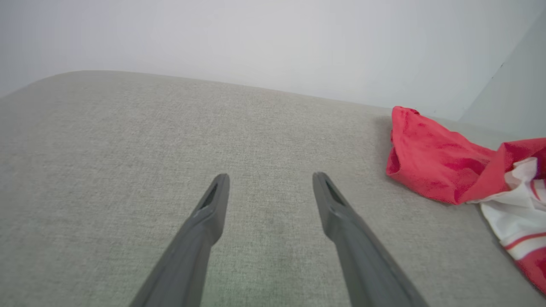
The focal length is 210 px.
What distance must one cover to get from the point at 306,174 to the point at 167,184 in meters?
0.126

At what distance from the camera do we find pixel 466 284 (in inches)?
6.01

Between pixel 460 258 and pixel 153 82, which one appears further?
pixel 153 82

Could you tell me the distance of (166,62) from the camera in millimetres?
496

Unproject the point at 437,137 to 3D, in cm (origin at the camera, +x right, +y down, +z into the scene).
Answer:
(21.7, -1.4, 27.2)

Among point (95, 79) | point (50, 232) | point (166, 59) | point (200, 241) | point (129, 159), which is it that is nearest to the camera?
point (200, 241)

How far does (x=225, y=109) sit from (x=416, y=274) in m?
0.263

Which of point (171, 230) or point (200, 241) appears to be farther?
point (171, 230)

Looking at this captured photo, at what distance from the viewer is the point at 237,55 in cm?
50.0

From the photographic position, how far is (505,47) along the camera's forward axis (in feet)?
1.677

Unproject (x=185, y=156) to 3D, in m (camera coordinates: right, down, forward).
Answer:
(-0.085, 0.008, 0.206)

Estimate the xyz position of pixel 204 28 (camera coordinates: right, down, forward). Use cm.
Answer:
(-14.8, -26.1, 45.8)

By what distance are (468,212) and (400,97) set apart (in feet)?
1.540

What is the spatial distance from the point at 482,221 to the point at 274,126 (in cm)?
23.9

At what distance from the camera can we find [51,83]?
29.0 centimetres

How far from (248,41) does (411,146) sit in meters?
0.403

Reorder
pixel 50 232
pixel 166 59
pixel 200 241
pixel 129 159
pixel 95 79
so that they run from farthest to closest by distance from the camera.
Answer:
1. pixel 166 59
2. pixel 95 79
3. pixel 129 159
4. pixel 50 232
5. pixel 200 241

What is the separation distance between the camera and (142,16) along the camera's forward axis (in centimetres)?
43.1

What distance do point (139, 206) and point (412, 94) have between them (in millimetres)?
682

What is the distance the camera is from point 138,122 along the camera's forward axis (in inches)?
9.41

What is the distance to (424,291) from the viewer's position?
14.5cm

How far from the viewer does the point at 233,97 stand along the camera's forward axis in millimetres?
329

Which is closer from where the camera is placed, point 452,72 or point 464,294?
point 464,294
